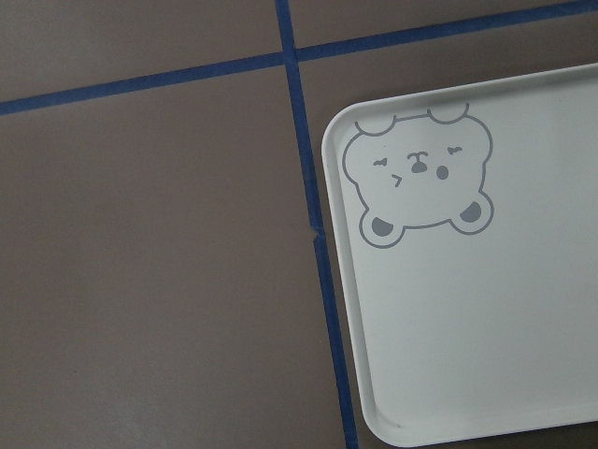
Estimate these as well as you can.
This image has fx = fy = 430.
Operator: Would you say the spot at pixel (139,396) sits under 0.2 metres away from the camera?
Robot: No.
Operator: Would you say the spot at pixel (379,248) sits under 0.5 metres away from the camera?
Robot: Yes.
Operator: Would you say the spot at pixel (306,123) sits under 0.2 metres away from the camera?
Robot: No.
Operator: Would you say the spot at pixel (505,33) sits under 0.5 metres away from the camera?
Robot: Yes.
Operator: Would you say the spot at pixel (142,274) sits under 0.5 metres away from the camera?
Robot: Yes.
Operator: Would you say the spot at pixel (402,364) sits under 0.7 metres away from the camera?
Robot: Yes.
